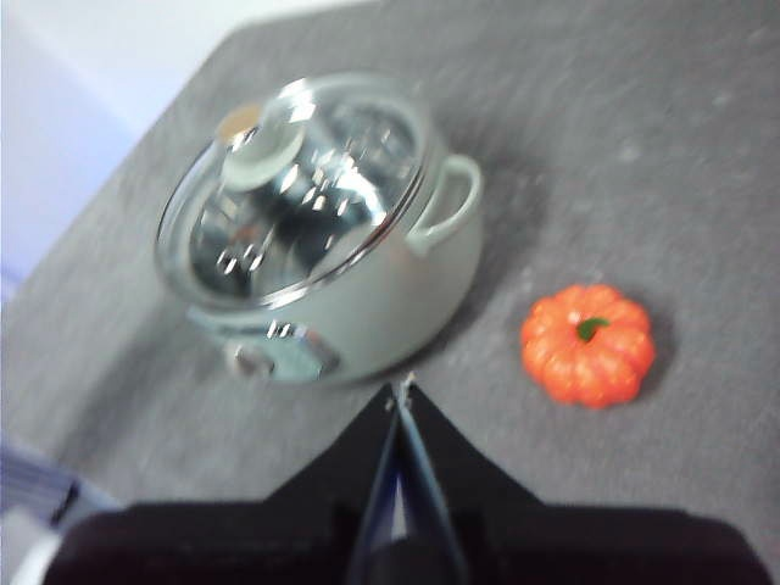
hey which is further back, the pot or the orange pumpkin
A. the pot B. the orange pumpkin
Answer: A. the pot
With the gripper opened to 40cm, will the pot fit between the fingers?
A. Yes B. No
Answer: A. Yes
